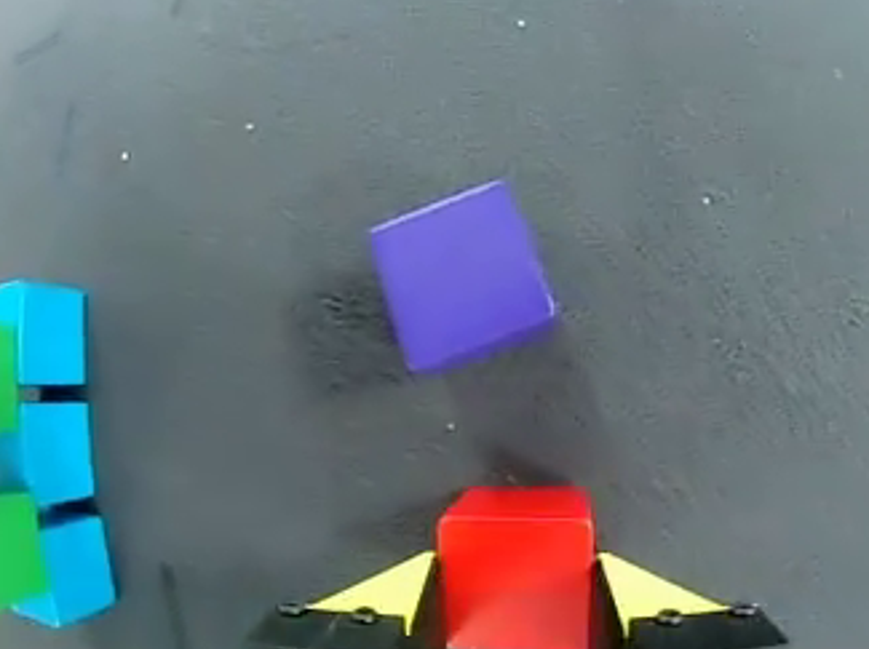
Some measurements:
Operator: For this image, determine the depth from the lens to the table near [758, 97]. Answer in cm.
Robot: It's about 13.5 cm away.
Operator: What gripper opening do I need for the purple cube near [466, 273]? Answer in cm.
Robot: I'd estimate 3.0 cm.
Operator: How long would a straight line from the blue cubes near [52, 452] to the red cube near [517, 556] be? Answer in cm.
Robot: ~13.8 cm
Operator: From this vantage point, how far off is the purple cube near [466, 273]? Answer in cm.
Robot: I'd say 10.6 cm.
